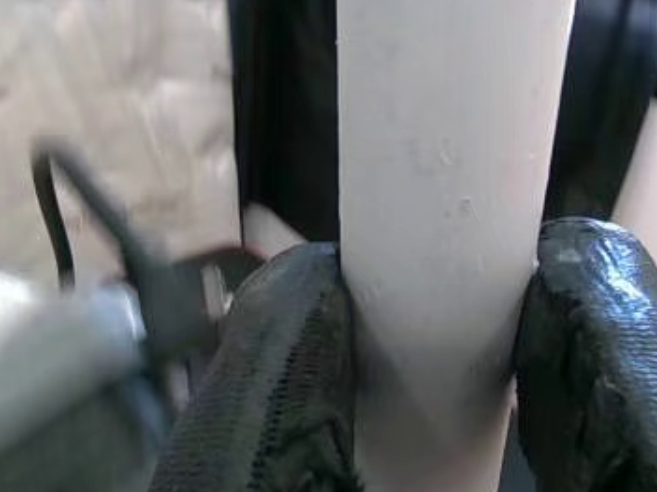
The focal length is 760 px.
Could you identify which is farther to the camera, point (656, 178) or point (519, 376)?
point (656, 178)

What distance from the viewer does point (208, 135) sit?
1.223 meters

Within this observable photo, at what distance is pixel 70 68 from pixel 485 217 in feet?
3.167

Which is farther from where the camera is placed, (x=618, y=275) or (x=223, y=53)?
(x=223, y=53)

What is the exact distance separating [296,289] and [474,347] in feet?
0.067

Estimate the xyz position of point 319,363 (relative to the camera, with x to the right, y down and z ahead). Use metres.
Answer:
(-0.001, 0.012, 0.074)

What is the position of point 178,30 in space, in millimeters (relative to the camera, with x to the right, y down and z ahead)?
(-214, -309, 1070)

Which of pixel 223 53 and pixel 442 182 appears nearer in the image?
pixel 442 182

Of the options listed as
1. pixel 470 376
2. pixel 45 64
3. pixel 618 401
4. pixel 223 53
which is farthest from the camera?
pixel 223 53

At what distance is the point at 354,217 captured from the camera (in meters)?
0.081

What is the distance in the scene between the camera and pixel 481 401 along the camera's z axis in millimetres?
87

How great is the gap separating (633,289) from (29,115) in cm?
96.3

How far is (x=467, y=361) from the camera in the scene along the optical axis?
3.28 inches

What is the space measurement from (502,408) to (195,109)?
3.702 ft

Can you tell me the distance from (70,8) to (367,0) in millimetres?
939

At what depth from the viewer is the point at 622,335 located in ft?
0.224

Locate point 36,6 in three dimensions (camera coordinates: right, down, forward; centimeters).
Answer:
(-34.3, -28.2, 87.9)

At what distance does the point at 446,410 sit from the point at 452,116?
0.115ft

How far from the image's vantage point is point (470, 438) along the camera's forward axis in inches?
3.56

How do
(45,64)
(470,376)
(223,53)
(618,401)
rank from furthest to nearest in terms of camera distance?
(223,53) → (45,64) → (470,376) → (618,401)

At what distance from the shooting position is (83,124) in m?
1.005

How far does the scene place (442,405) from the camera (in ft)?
0.284

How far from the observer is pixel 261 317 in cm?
7.9
